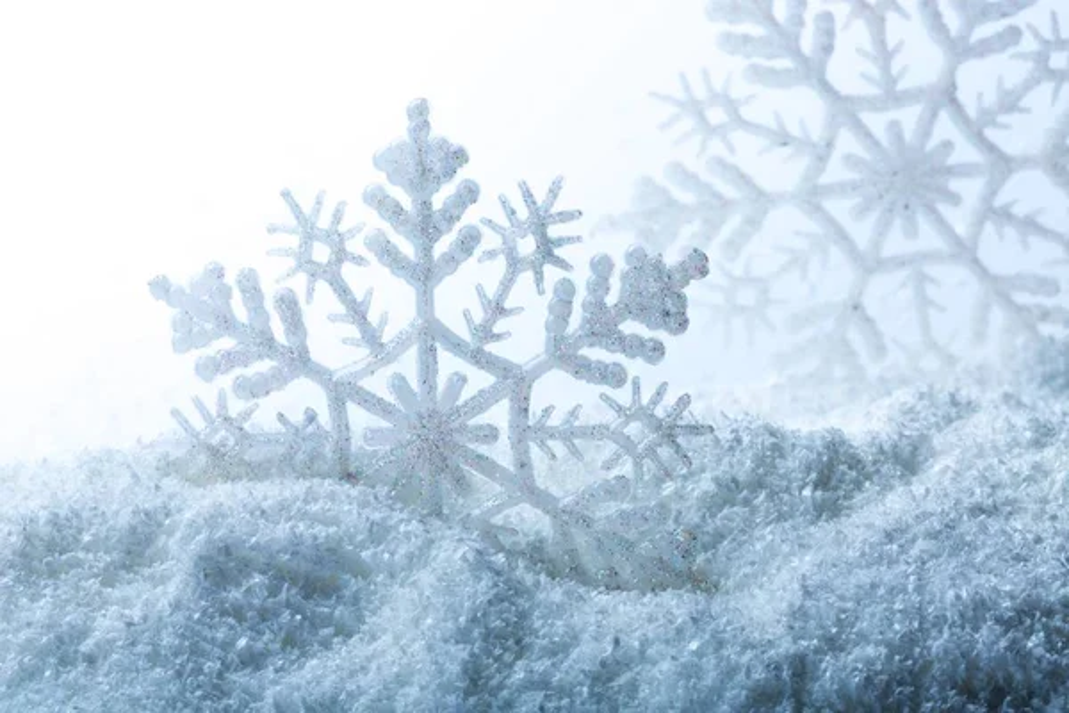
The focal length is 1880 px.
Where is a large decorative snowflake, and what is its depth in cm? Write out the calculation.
Pixel: (430, 401)
Edge pixels: (157, 278), (708, 428)
Size in the image = sqrt((708 - 157)^2 + (428 - 278)^2) = 571 px
Real size ≈ 9.0 cm
Depth = focal length * real size / size in the image = 1880 * 9.0 / 571 = 29.6 cm
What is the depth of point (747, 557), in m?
0.290
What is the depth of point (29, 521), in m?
0.281
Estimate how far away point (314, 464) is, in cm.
30.8
